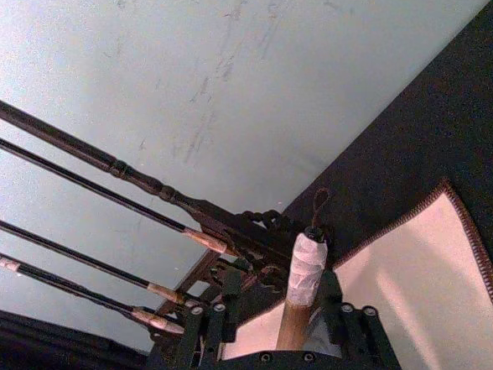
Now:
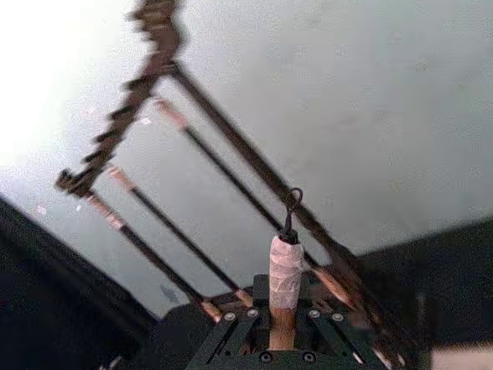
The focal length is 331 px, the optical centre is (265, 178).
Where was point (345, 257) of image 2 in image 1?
[207, 210]
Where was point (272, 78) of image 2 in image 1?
[117, 73]
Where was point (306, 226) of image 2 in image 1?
[154, 193]
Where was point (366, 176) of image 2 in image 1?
[246, 136]
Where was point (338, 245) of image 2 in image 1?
[196, 201]
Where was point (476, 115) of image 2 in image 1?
[302, 41]
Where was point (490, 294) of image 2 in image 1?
[367, 198]
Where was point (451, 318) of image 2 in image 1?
[344, 234]
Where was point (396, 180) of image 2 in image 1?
[272, 129]
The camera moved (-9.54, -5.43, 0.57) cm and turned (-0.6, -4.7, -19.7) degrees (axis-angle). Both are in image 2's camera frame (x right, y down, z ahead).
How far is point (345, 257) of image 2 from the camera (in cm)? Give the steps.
Match in image 1: (207, 210)
Lens distortion: small
With the camera's turn undone = (207, 210) rotated by (0.6, 4.7, 19.7) degrees = (227, 190)
Parallax in x = 227 − 345 = -118 px
Pixels from centre = 227 − 265 = -38 px
Depth = (focal length × move right − pixels from centre × move ahead) ÷ parallax = (331 × (-9.54) − (-38) × 0.57) ÷ (-118) = (-3157.74 − (-21.66)) ÷ (-118) = -3136.08 ÷ (-118) = 26.6 cm
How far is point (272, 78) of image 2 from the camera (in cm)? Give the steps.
Match in image 1: (117, 73)
Lens distortion: small
With the camera's turn undone = (117, 73) rotated by (0.6, 4.7, 19.7) degrees = (190, 34)
Parallax in x = 190 − 272 = -82 px
Pixels from centre = 190 − 265 = -75 px
Depth = (focal length × move right − pixels from centre × move ahead) ÷ parallax = (331 × (-9.54) − (-75) × 0.57) ÷ (-82) = (-3157.74 − (-42.75)) ÷ (-82) = -3114.99 ÷ (-82) = 38.0 cm
